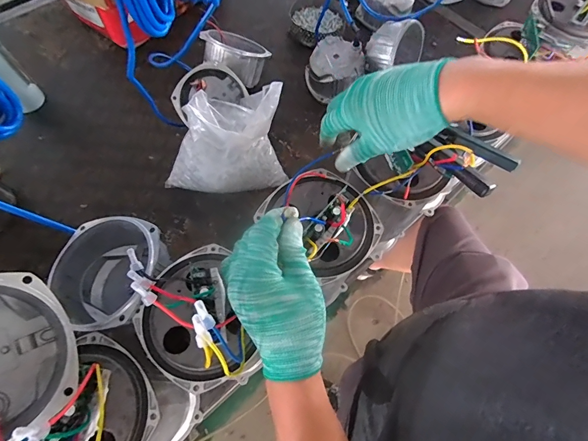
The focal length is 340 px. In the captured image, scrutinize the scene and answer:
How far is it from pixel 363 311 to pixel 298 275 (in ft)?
3.828

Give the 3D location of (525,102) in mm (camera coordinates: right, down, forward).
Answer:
(189, -96, 281)

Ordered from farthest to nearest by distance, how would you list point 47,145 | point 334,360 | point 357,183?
point 334,360 > point 47,145 > point 357,183

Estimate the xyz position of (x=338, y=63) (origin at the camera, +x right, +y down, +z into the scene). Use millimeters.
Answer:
(95, -336, 735)

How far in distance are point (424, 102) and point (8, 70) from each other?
779 mm

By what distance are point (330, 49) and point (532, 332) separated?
672 mm

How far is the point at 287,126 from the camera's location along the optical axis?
746mm

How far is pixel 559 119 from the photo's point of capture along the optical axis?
0.279 meters

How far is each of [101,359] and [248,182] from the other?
392 millimetres

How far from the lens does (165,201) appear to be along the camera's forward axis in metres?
0.674

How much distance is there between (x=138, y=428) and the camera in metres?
0.322

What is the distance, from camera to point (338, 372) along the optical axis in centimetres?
129.2

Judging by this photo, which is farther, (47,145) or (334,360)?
(334,360)

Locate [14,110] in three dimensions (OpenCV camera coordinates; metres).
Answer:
(-0.318, -0.125, 0.391)

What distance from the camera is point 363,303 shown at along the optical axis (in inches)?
54.97

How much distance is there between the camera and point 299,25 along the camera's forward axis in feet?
2.794

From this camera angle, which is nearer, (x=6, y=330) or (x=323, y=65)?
(x=6, y=330)

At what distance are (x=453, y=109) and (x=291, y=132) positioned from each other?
0.477m

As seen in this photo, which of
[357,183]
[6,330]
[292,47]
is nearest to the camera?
[6,330]

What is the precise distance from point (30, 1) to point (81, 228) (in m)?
0.831

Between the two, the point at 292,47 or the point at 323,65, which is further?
the point at 292,47

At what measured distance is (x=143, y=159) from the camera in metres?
0.709

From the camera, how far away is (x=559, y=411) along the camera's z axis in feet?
0.659
